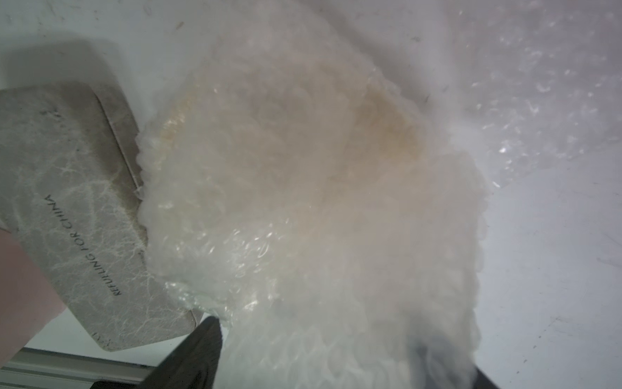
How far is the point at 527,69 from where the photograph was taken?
111 mm

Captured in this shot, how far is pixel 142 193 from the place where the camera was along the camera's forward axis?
5.05 inches

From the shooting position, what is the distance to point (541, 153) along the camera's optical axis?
0.126m

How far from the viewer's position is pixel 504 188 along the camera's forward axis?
0.444 ft

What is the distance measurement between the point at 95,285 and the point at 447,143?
0.734 feet

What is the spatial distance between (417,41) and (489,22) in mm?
32

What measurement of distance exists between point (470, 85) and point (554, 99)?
0.043 m

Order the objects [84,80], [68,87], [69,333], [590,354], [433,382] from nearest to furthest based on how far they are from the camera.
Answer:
1. [433,382]
2. [68,87]
3. [84,80]
4. [590,354]
5. [69,333]

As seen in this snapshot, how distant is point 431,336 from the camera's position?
7.2cm

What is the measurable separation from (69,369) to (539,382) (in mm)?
467

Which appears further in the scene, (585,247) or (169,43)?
(585,247)

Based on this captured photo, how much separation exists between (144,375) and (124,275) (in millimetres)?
174

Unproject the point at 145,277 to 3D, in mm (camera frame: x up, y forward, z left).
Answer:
(-48, 150, 103)

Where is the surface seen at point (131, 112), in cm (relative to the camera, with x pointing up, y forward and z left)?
(4.3, 13.3, 9.9)

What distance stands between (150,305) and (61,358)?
19.1cm

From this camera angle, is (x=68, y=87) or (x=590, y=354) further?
(x=590, y=354)

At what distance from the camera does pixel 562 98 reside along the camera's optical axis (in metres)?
0.115

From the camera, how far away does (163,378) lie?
65 mm

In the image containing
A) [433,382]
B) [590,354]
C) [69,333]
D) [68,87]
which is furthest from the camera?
[69,333]

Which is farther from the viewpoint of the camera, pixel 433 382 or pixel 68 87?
pixel 68 87

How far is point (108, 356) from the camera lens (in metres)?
0.246

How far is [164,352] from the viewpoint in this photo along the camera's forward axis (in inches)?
9.28

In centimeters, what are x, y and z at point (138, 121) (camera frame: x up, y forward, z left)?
(3.8, 13.5, 9.7)
